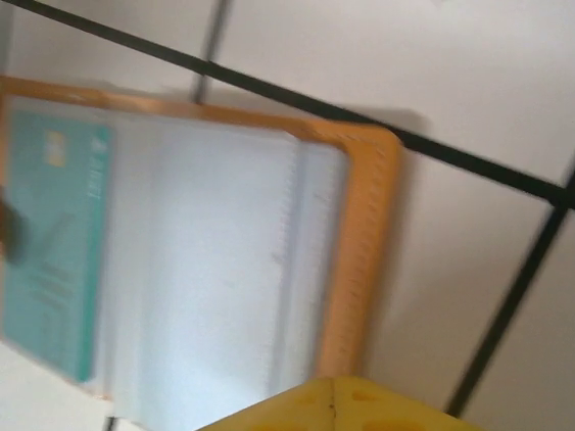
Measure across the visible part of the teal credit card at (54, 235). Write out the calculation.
Actual size ≈ 8.9 cm
Edge pixels: (44, 363), (64, 117)
Size in the image = sqrt((64 - 44)^2 + (363 - 117)^2) = 247 px
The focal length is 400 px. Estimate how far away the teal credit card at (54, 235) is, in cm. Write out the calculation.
Depth = focal length * actual size / size in the image = 400 * 8.9 / 247 = 14.4 cm
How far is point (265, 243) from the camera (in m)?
0.090
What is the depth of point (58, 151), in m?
0.132
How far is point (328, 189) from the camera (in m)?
0.084
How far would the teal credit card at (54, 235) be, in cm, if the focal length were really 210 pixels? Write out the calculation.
Depth = focal length * actual size / size in the image = 210 * 8.9 / 247 = 7.6 cm
